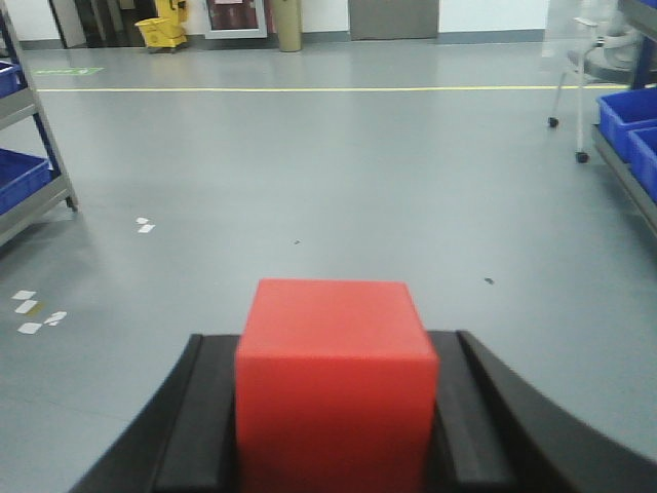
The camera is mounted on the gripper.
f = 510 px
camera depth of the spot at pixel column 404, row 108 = 313cm
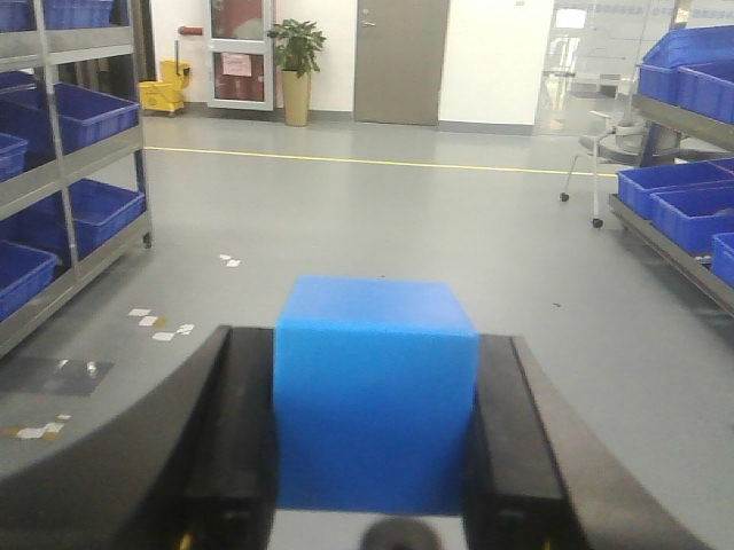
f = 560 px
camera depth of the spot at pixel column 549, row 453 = 8cm
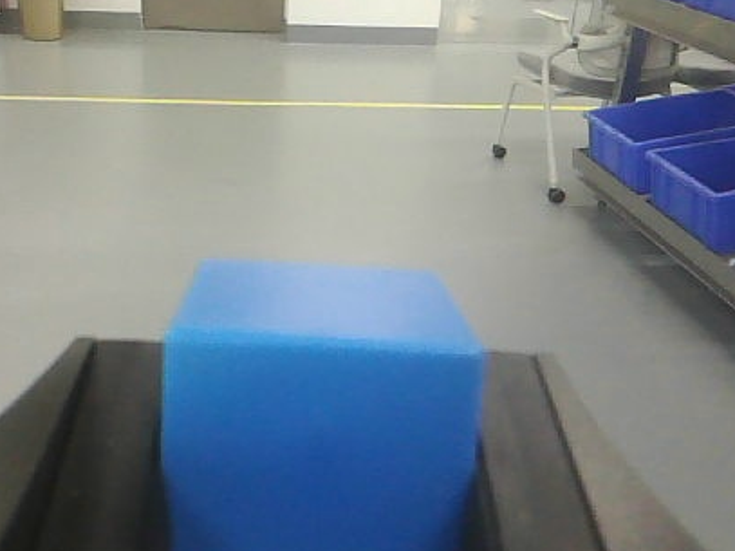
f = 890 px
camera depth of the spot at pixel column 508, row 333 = 217cm
